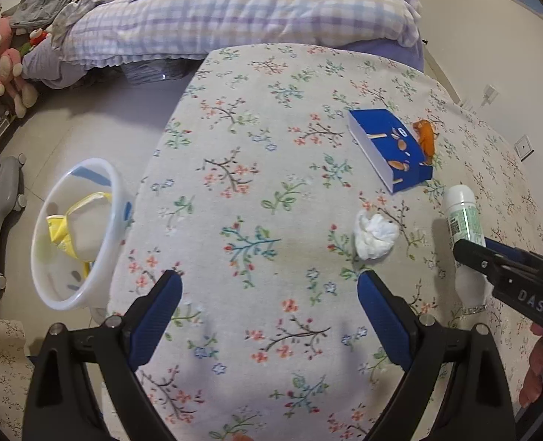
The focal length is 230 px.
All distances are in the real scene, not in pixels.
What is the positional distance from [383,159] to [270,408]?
238 millimetres

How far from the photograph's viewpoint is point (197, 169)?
20.7 centimetres

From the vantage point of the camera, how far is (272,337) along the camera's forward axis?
151mm

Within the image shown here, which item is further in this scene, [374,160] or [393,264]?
[374,160]

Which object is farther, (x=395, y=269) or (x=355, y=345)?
(x=395, y=269)

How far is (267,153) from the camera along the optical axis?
0.707ft

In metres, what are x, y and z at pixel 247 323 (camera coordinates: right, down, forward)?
(-0.017, 0.075, 0.154)

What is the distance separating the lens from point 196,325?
5.93 inches

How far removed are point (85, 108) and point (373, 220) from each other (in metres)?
1.14

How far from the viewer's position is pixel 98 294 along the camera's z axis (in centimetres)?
15.9

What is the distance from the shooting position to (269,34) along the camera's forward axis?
0.34 m

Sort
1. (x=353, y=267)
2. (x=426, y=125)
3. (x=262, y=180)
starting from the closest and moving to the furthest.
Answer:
(x=353, y=267) < (x=262, y=180) < (x=426, y=125)

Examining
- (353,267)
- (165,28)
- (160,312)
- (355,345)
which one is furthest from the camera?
(165,28)

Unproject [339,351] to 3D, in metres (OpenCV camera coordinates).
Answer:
(0.051, 0.100, 0.149)

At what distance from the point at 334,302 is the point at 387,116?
22.2 centimetres

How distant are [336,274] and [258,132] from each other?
15.9cm

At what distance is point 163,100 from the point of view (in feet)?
2.26

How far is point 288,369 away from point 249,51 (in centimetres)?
41.6

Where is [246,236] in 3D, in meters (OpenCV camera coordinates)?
(-0.020, 0.012, 0.181)

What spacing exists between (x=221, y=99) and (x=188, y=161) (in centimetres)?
10.3

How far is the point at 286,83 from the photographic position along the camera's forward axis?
26.4 centimetres

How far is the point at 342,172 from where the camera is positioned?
0.21 m

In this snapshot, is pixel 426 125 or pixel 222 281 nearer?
pixel 222 281
